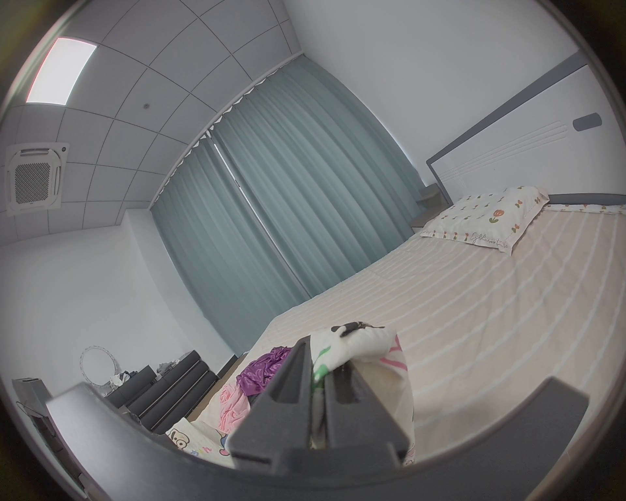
(1) Say the depth of the spot at pixel (x=165, y=306). (in metres) No need to be exact. Answer in JSON.
Solution: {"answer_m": 1.8}
(2) please estimate depth for the spot at pixel (x=348, y=247)
(in metres) No need to be exact. Answer in JSON.
Solution: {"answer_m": 1.7}
(3) Of the spot at pixel (x=187, y=188) and the spot at pixel (x=355, y=262), which one is farther from the camera? Answer in JSON.
Solution: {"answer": "spot at pixel (x=187, y=188)"}
(4) Checking: how far is the spot at pixel (x=300, y=197) from my camera right now? (in metres) No need to be exact. Answer in JSON.
Solution: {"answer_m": 1.7}
(5) Now find how far the spot at pixel (x=165, y=306) is from the spot at pixel (x=245, y=184). (in metres) No need to be exact. Answer in JSON.
Solution: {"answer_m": 2.0}
(6) The spot at pixel (x=202, y=248) or the spot at pixel (x=245, y=184): which one is nearer the camera? Answer in JSON.
Solution: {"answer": "spot at pixel (x=245, y=184)"}
